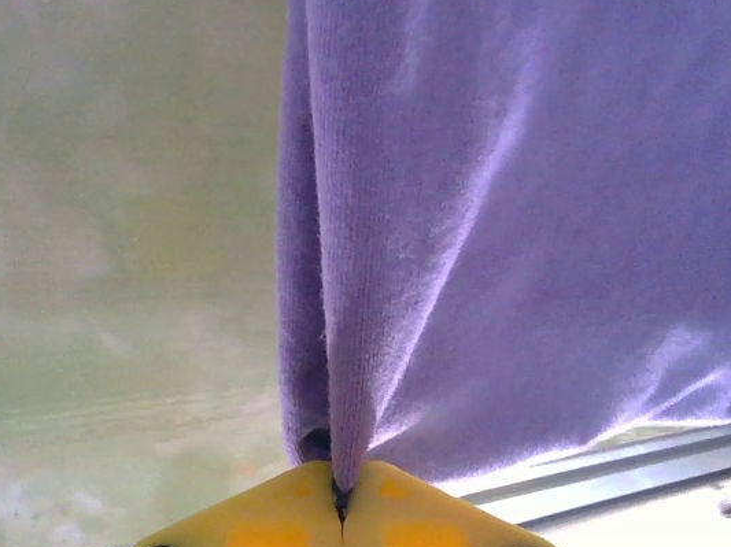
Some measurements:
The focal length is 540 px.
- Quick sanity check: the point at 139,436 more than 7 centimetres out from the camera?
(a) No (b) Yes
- b
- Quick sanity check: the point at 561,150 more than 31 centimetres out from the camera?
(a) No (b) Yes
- a
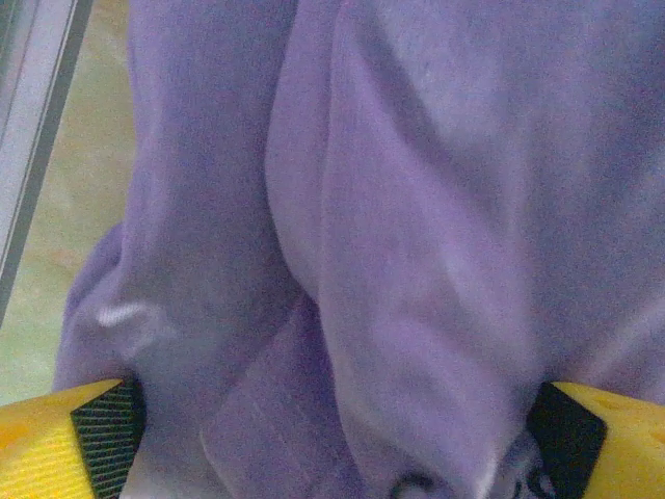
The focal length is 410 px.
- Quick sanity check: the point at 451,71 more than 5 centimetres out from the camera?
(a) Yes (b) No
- a
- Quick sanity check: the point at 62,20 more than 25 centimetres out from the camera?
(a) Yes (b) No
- b
